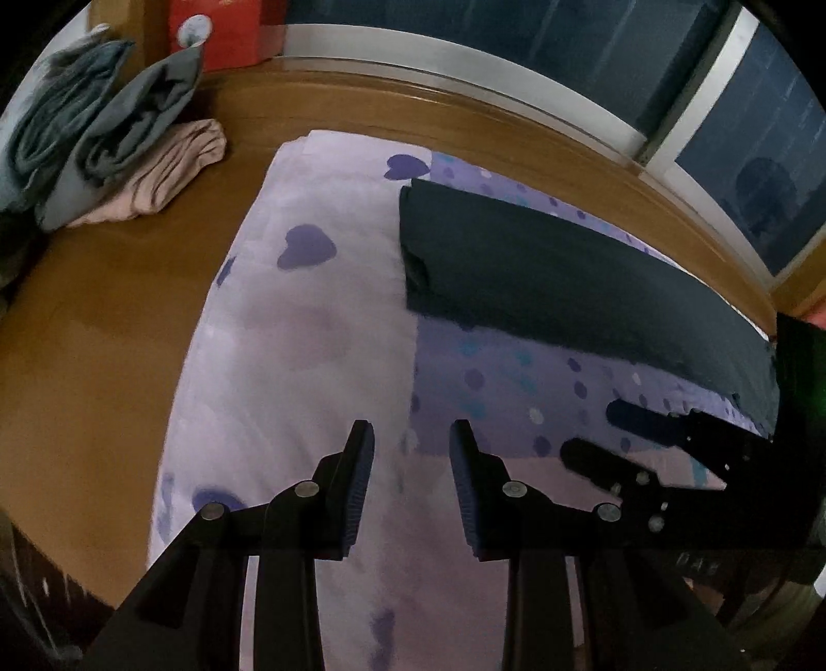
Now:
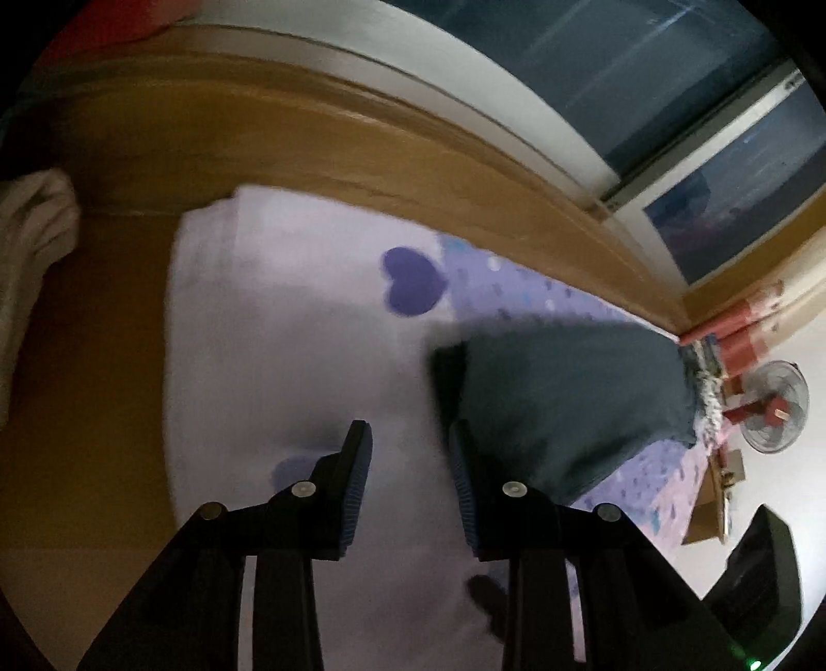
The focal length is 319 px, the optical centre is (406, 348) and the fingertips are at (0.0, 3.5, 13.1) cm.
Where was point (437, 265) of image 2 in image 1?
[424, 163]
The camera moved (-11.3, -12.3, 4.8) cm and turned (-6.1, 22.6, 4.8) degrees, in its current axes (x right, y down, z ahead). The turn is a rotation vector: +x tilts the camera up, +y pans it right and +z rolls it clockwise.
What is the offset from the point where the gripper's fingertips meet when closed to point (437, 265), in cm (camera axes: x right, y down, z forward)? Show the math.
Match in image 1: (424, 163)
Lens distortion: large, but it mostly cancels out here
Corrected for the turn = (424, 163) rotated by (6.1, -22.6, -4.8) degrees = (270, 103)
Shift in x = 270 − 437 = -167 px
Pixels from centre = 270 − 406 = -136 px
Depth = (focal length × move right − pixels from centre × move ahead) / shift = (319 × (-11.3) − (-136) × 4.8) / (-167) = (-3604.7 − (-652.8)) / (-167) = -2951.9 / (-167) = 17.7 cm
Right of the camera = (x − centre x) × depth / focal length = (437 − 406) × 17.7 / 319 = 1.7 cm
Down from the camera = (y − centre y) × depth / focal length = (265 − 348) × 17.7 / 319 = -4.6 cm
From the fingertips = (right, down, depth) − fingertips = (1.7, -4.6, 17.7) − (0.0, 3.5, 13.1) = (1.7, -8.1, 4.6) cm
If I closed now, would that point be between the fingertips? no
